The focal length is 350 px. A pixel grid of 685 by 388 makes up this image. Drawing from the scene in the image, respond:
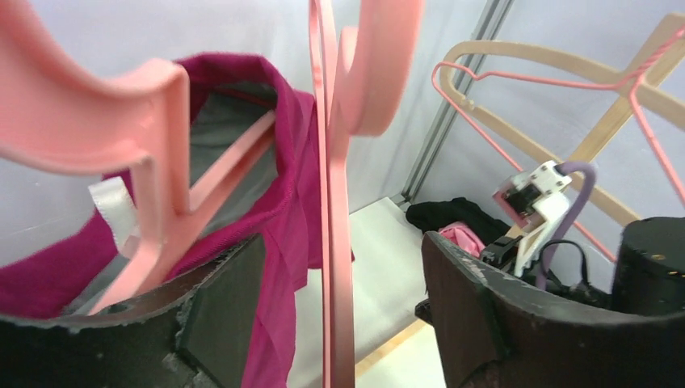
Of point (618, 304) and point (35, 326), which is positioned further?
point (618, 304)

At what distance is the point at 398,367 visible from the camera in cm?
54.6

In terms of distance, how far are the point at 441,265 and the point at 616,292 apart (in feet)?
0.553

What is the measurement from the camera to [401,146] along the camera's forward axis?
70.5 cm

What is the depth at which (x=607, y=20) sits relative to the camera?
1.586 feet

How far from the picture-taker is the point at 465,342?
0.099 m

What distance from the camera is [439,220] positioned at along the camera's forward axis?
712mm

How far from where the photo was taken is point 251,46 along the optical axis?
1.173 feet

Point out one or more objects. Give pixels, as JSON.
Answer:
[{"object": "pink hanger bar", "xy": [335, 307]}]

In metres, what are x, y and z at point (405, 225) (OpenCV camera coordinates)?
(0.126, 0.065, 0.766)

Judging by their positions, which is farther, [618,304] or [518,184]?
[518,184]

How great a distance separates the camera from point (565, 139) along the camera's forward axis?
0.571 metres

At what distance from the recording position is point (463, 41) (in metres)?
0.582

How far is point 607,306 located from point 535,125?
1.441 feet

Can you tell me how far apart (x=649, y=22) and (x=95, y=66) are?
0.634 m

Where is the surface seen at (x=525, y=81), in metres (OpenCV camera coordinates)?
(0.301, -0.194, 0.589)

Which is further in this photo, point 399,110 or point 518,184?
point 399,110

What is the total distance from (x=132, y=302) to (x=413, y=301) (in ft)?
1.988
